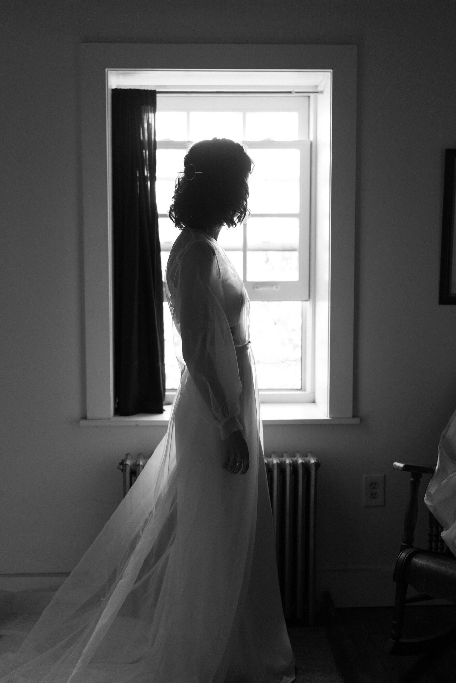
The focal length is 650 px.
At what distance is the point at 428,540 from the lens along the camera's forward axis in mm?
2668

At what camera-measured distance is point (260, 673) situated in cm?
218

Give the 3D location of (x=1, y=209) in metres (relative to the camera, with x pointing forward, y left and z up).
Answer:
(2.60, 0.92, 0.54)

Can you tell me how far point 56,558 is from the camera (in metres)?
2.75

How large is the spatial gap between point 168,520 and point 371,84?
187cm

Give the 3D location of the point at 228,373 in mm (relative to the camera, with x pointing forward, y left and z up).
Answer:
(2023, -2, -98)

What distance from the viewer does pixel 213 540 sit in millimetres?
2069

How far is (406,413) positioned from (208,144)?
1.44m

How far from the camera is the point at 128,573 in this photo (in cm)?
202

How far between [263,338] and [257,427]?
835mm

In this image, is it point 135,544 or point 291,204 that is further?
point 291,204

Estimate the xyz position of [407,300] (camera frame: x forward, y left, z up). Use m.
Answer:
(2.73, -0.75, 0.17)

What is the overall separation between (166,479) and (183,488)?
0.11 m

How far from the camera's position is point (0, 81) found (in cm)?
254

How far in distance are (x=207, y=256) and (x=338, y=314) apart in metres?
0.87

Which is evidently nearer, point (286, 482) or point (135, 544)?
point (135, 544)

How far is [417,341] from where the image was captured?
2753 millimetres

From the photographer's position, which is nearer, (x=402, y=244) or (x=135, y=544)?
(x=135, y=544)

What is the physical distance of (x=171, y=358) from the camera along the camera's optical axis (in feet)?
9.73

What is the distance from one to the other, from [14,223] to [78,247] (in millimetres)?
278

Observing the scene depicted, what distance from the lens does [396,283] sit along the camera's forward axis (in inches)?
107
